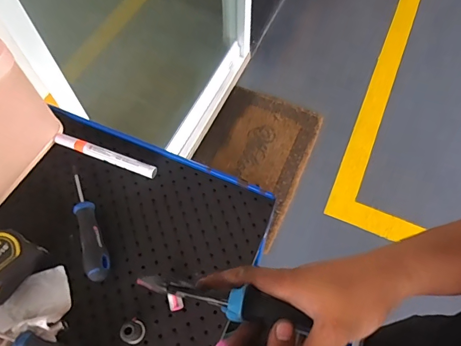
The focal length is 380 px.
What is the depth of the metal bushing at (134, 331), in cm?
39.8
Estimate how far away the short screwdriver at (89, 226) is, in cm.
45.2
